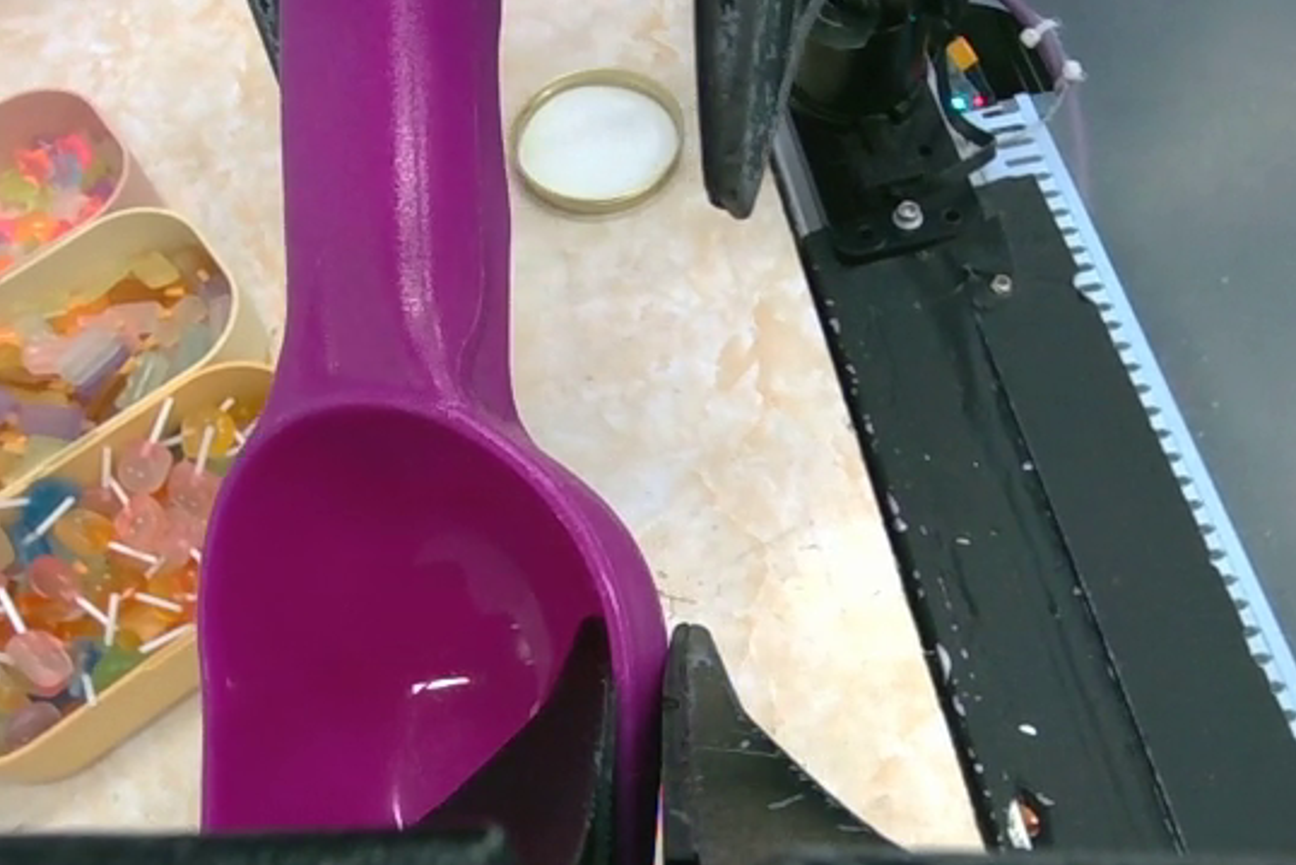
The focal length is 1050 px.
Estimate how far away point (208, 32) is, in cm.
57.2
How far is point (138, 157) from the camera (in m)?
0.54
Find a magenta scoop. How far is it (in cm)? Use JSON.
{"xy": [415, 550], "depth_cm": 14.0}
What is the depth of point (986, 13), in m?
0.53
